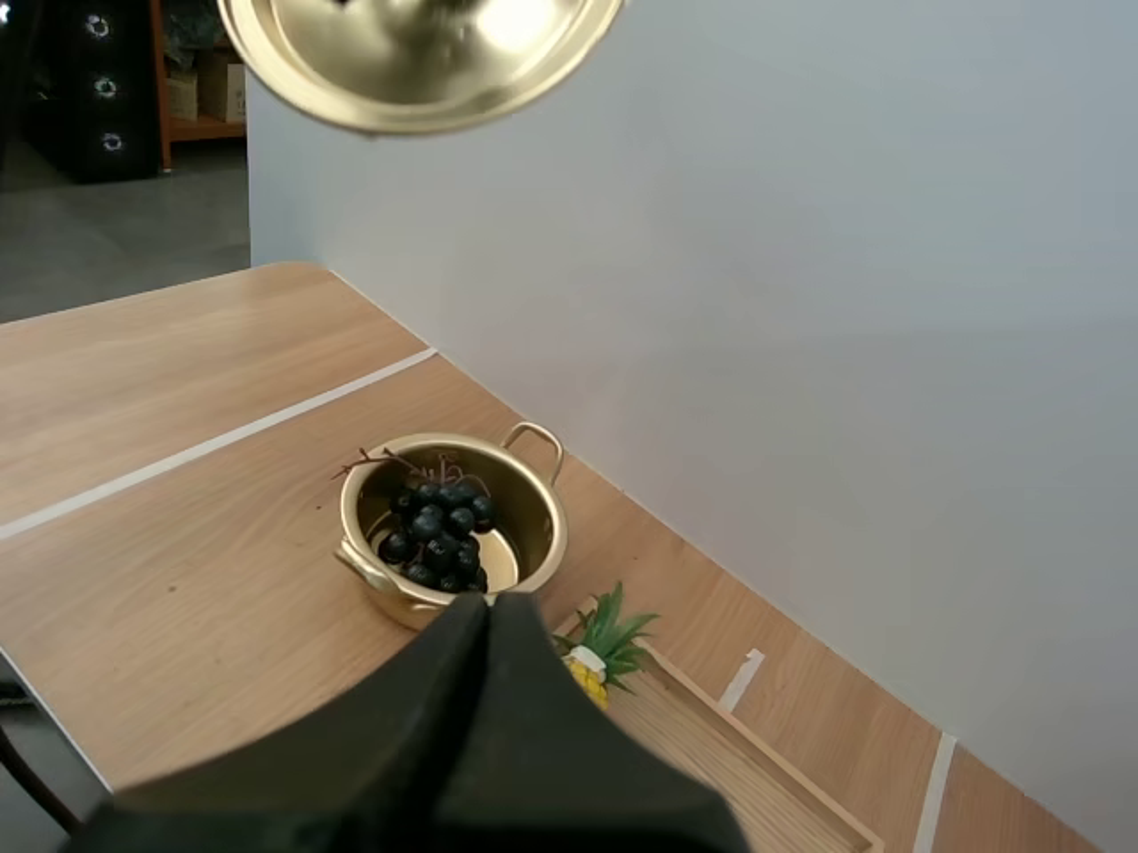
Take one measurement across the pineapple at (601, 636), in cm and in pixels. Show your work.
True size ≈ 6.2 cm
Opposite edges: (578, 615), (638, 670)
Apparent size = sqrt((638 - 578)^2 + (670 - 615)^2) = 81 px
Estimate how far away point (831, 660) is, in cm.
59.8
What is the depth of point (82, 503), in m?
0.49
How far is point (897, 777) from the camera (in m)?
0.53
